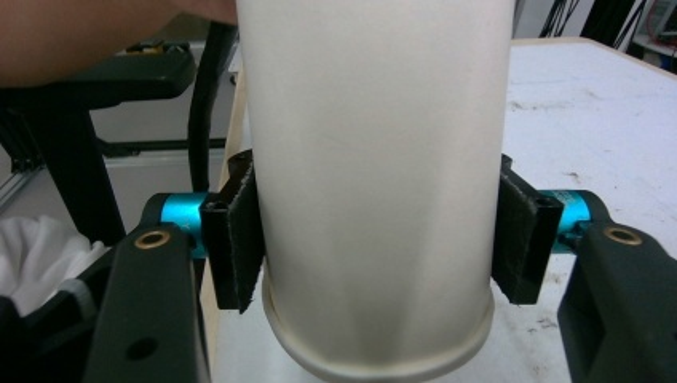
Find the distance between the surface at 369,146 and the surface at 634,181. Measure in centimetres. approximately 29.4 centimetres
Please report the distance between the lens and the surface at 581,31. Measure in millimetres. approximately 1233 millimetres
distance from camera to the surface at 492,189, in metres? approximately 0.082 metres
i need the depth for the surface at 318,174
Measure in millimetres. approximately 72 millimetres
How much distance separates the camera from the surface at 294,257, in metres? approximately 0.081 metres
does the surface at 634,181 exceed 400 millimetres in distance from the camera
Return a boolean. false
